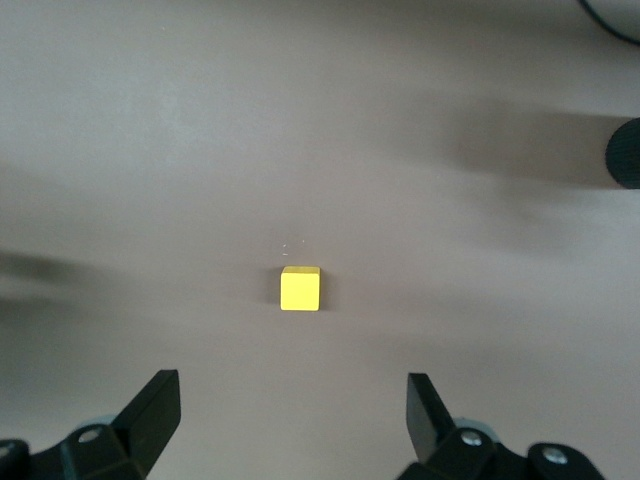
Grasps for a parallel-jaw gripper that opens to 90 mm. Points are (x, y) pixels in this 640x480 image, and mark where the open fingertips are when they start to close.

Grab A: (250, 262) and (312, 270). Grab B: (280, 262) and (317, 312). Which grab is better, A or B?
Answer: B

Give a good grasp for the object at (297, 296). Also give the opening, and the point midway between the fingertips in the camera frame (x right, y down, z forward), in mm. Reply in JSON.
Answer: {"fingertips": [[276, 285], [326, 286]], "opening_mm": 69, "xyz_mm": [-28, 61, 530]}

